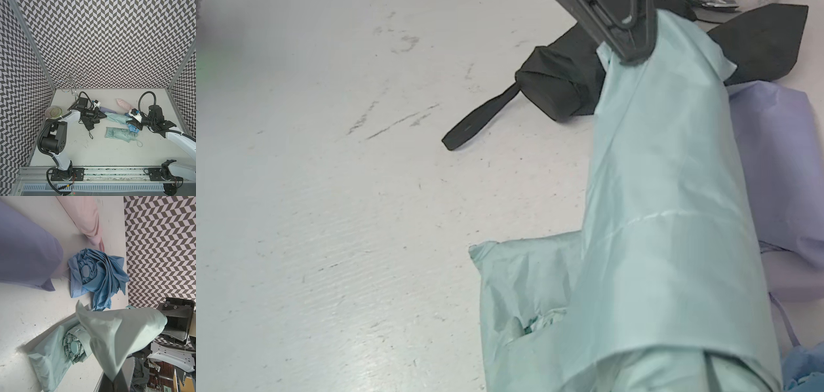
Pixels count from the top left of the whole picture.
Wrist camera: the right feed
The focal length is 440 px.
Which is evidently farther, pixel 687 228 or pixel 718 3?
pixel 718 3

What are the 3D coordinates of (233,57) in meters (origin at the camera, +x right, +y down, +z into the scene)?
(-0.219, -0.111, 0.460)

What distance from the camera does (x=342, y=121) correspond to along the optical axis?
40.6cm

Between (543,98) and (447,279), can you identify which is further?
(543,98)

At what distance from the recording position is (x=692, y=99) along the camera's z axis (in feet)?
0.456

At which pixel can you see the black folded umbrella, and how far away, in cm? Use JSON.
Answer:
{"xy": [553, 83], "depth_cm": 36.1}

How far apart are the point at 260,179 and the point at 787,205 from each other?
14.85 inches

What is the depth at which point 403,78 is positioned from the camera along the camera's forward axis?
16.85 inches

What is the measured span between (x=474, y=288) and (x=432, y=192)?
8.2 cm

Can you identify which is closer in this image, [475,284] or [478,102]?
[475,284]

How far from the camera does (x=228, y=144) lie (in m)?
0.404

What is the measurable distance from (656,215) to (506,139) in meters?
0.268

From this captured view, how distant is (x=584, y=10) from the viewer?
17.2cm

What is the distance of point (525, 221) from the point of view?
0.329m

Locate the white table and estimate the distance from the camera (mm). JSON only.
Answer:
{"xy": [322, 3], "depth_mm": 497}

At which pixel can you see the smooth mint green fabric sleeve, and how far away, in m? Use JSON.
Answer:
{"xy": [667, 212], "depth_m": 0.112}

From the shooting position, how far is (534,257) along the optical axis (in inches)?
11.25

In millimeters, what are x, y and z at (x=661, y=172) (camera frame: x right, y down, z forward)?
(45, -6, 124)

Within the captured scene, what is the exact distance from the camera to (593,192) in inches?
5.68

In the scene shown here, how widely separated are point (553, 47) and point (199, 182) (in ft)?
0.871
